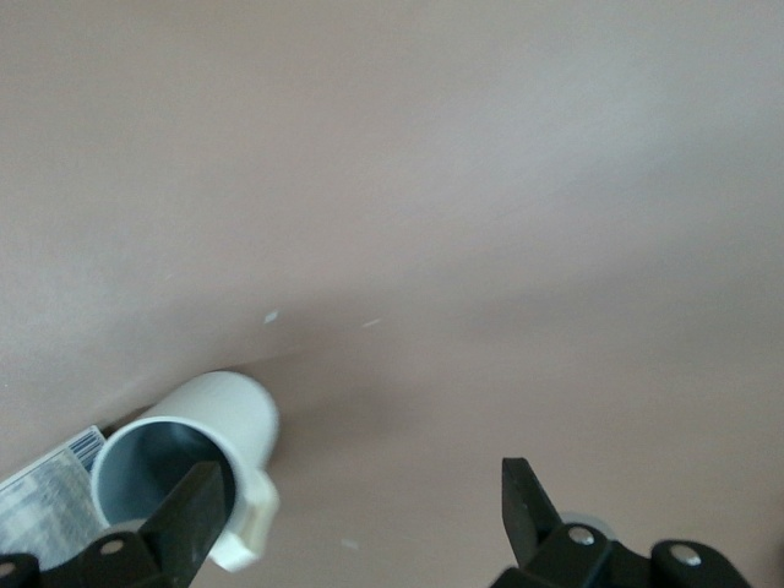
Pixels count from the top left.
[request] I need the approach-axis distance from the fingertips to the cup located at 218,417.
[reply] roughly 3.9 inches
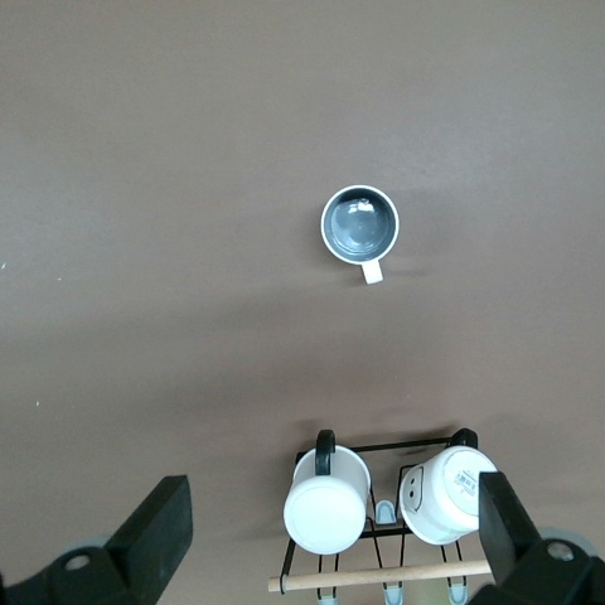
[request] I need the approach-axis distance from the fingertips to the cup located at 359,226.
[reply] roughly 16.8 inches
